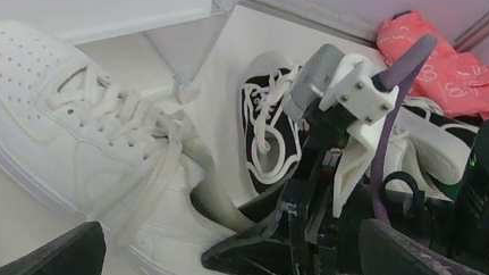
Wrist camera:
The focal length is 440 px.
side shift to align with the white sneaker at pixel (86, 146): Left: 3.8 in
the black sneaker at pixel (272, 148) sideways correction: Right: 2.1 in
